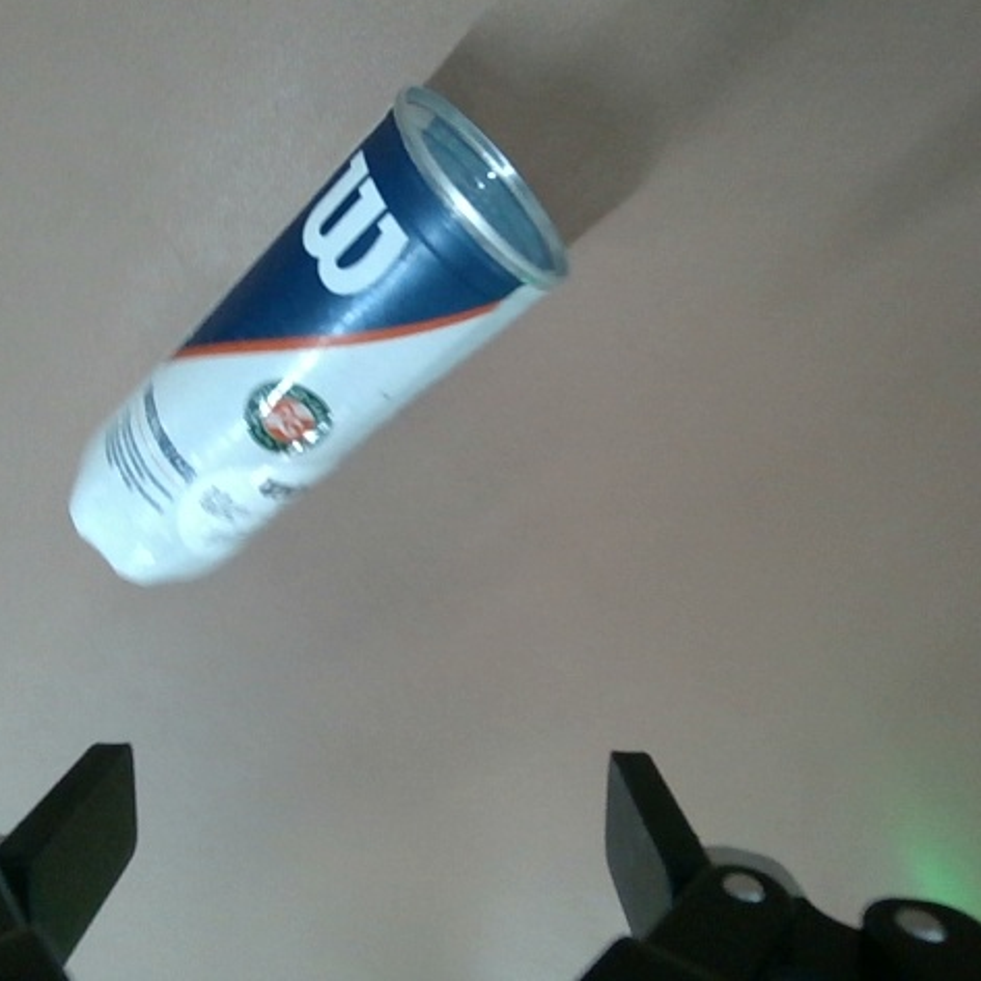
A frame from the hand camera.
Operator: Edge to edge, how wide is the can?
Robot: I'd say 6.5 centimetres.
